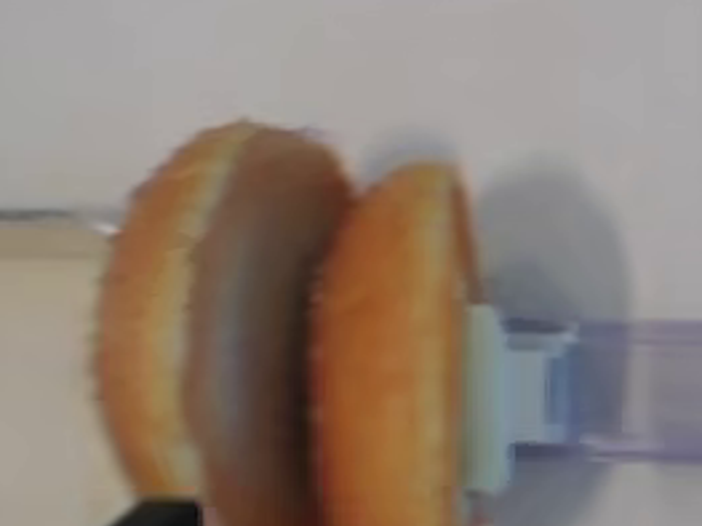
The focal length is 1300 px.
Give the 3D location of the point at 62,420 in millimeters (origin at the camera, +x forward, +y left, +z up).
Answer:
(344, 73, -41)

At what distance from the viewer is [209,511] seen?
0.742 ft

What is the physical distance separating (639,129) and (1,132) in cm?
16.5

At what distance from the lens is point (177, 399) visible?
0.717ft

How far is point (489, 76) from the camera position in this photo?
12.50 inches

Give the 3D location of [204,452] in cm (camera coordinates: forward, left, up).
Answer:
(22.3, 2.5, -3.2)

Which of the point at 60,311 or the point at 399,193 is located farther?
the point at 60,311

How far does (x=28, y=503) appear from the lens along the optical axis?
346 mm

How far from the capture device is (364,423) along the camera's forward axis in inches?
8.91

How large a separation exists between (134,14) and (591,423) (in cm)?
15.5

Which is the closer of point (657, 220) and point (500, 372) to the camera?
point (500, 372)

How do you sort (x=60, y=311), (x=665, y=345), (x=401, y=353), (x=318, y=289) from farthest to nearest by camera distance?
1. (x=60, y=311)
2. (x=665, y=345)
3. (x=318, y=289)
4. (x=401, y=353)

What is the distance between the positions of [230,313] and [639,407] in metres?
0.12

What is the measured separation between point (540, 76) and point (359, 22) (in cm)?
4.8

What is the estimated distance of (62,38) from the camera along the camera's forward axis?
350 mm

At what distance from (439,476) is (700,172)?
0.12 metres

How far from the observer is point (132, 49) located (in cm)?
34.4

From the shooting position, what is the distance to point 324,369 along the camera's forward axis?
23.5cm

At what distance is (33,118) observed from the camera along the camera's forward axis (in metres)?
0.35

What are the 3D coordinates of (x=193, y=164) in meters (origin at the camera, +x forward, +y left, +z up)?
(0.237, 0.028, 0.017)

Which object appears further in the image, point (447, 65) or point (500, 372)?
point (447, 65)

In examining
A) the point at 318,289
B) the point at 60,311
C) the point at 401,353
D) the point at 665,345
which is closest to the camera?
the point at 401,353

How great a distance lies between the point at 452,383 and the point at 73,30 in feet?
0.56
